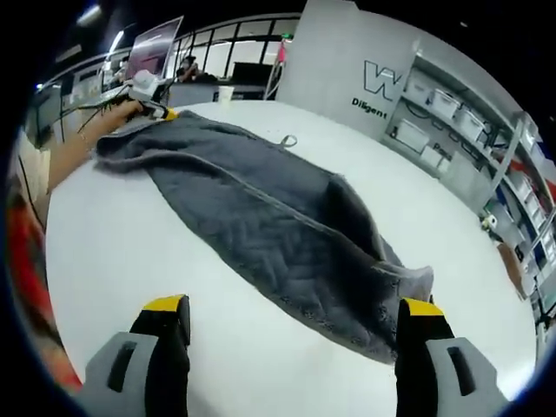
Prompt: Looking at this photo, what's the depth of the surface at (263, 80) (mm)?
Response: Its depth is about 2601 mm.

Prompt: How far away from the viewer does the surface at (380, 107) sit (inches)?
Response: Maybe 77.2 in.

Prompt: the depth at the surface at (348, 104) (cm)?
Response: Estimated at 217.5 cm.

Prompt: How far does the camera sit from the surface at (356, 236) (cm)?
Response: I'd estimate 15.6 cm.

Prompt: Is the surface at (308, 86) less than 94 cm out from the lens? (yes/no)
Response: no

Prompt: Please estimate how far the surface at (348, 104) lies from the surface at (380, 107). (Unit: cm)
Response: My estimate is 45.7 cm.

